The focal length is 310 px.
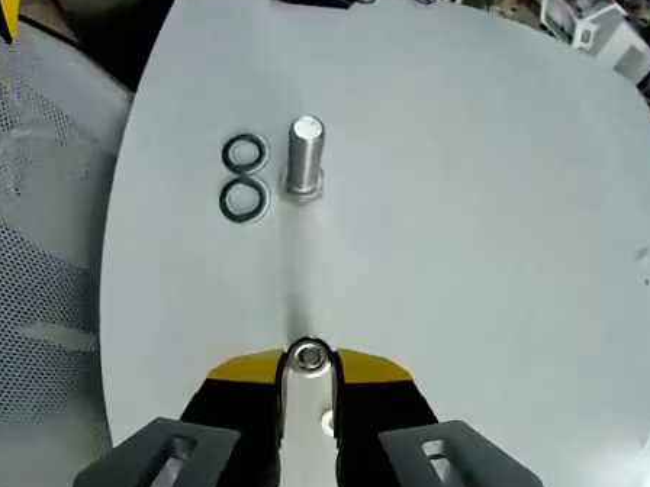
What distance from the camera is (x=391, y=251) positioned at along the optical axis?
211 millimetres

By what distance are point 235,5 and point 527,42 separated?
0.475 m

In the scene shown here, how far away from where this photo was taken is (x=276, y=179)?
0.714ft

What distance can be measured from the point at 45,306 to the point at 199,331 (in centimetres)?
12.9

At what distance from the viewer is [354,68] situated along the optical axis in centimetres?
26.5

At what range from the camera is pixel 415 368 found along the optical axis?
188mm

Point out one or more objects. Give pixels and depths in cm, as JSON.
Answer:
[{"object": "larger upright bolt", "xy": [306, 174], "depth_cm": 18.6}, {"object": "white table", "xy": [494, 158], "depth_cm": 25.1}, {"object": "small washer", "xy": [309, 358], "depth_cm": 12.5}]

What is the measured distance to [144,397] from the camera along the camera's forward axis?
159mm

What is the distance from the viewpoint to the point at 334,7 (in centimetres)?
30.0

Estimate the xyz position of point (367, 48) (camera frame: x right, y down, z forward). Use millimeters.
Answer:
(51, -207, 279)

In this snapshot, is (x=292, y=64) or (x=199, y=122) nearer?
(x=199, y=122)

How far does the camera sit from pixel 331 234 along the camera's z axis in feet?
0.687

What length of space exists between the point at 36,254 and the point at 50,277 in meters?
0.021

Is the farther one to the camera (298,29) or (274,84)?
(298,29)

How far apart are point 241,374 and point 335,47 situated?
31.1 centimetres

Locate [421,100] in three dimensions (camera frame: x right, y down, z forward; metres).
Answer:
(0.095, -0.134, 0.261)

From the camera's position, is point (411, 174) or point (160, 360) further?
point (411, 174)

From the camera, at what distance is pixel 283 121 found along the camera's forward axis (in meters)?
0.235
